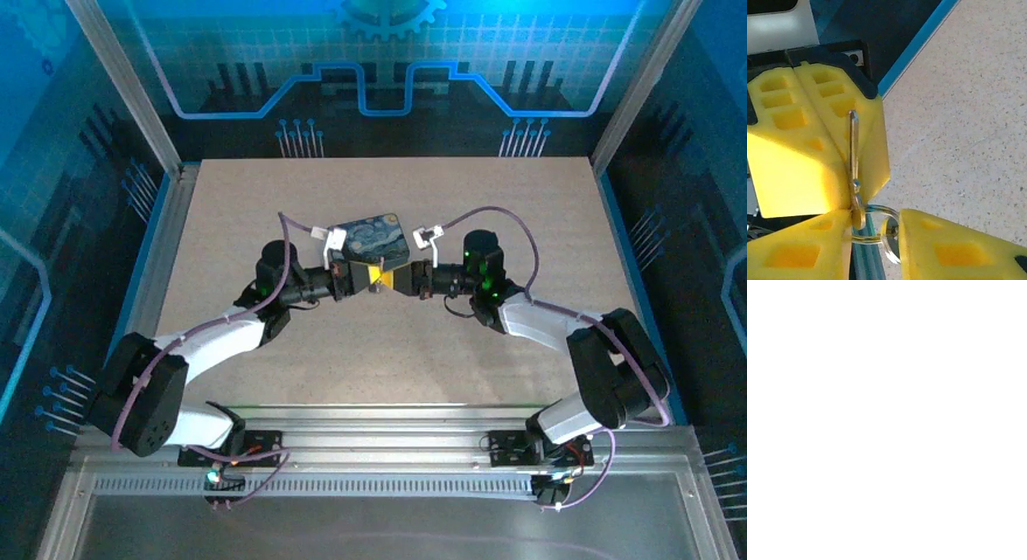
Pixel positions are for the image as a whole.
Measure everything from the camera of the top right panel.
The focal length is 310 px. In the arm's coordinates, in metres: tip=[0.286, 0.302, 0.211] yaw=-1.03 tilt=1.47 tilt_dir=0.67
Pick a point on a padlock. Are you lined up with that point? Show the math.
Padlock: at (858, 215)
Spot straight below the gripper: (874, 224)
Offset right in the picture ≈ 0.001 m
Offset up in the picture ≈ -0.001 m
Picture right, in the arm's axes = (cos(yaw), sin(yaw)) = (cos(-1.03), sin(-1.03)) = (0.515, -0.857)
Picture up, in the arm's axes = (-sin(yaw), cos(yaw)) = (0.857, 0.515)
Move = offset right · picture right + offset up · picture up = 0.001 · (0.515, -0.857) + (-0.001) · (0.857, 0.515) = (0.000, -0.001) m
Target = tip + move = (0.286, 0.302) + (0.000, -0.001) = (0.286, 0.301) m
Length of the move = √(0.000² + (-0.001)²) = 0.001 m
Lined up (within 0.02 m)? 0.001 < 0.02, so yes
